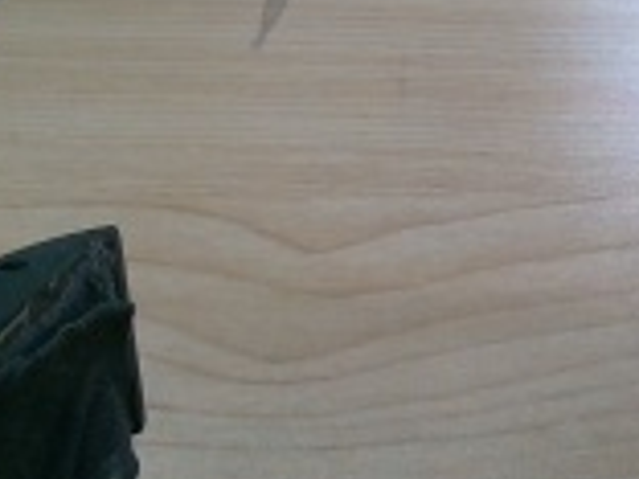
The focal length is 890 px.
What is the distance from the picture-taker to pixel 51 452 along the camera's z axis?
0.078 meters

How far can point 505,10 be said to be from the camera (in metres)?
0.221

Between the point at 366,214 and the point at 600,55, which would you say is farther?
the point at 600,55

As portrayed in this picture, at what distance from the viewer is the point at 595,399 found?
0.138 m

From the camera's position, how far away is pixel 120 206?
0.599 feet

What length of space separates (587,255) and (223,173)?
75 mm

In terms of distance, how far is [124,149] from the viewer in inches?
7.70

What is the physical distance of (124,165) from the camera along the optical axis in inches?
7.53

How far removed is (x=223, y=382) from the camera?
0.149 metres

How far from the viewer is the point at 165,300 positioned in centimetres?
16.4

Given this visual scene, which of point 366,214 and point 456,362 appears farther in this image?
point 366,214

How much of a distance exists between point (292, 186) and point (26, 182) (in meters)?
0.053

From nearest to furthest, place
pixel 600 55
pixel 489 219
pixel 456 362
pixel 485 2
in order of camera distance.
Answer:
pixel 456 362
pixel 489 219
pixel 600 55
pixel 485 2

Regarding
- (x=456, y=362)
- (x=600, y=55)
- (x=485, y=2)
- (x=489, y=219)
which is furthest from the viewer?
(x=485, y=2)

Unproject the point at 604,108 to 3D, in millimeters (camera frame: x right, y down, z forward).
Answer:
(63, -29, 190)

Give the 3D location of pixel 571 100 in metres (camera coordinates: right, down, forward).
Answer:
(0.056, -0.031, 0.192)

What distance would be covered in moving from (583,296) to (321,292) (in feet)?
0.153

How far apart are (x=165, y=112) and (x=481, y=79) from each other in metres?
0.070

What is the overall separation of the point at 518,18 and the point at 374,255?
0.290ft

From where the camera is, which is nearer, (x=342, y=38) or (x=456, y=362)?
(x=456, y=362)

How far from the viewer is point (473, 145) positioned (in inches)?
7.29

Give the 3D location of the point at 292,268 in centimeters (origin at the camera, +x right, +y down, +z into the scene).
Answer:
(-0.4, 0.5, 16.6)
